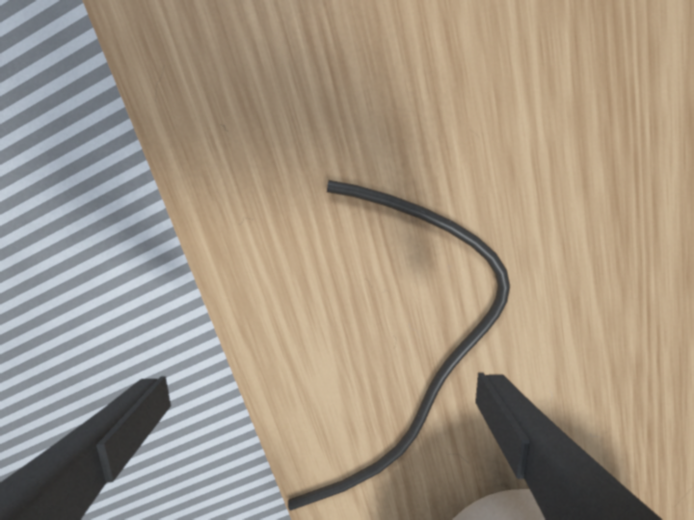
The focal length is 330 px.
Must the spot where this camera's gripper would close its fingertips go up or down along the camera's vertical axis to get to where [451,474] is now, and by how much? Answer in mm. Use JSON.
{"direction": "down", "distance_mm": 78}

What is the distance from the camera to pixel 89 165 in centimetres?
14.5

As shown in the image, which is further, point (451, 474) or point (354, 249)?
point (451, 474)

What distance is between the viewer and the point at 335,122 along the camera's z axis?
140mm

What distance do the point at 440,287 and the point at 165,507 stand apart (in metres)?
0.203

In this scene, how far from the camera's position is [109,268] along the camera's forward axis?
156 millimetres

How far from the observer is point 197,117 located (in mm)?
139

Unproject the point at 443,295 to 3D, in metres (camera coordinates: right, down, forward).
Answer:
(0.047, 0.017, 0.159)

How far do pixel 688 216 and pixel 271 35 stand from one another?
0.199 m

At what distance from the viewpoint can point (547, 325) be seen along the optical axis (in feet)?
0.533

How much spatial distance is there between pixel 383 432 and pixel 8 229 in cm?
20.8

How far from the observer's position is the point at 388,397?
0.565 ft

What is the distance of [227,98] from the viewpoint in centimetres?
13.7

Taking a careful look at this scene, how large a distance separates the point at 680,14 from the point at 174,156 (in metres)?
0.213

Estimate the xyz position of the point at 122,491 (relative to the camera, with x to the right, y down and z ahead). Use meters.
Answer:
(-0.129, 0.133, 0.189)

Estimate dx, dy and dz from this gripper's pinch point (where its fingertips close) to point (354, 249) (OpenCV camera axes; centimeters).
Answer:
(1.2, -4.7, 4.6)

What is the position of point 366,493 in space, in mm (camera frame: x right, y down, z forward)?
(11, 133, 188)

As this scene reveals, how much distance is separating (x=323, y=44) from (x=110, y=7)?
8.4 cm

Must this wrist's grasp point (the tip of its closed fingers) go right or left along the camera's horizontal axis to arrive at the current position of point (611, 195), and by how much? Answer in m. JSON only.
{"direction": "right", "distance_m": 0.126}

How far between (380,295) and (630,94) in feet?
0.444

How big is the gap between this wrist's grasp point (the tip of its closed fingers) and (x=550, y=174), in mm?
132

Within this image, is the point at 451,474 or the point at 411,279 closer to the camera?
the point at 411,279

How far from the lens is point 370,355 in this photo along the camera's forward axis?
166 mm

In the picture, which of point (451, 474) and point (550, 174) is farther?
point (451, 474)

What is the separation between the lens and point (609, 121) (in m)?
0.140
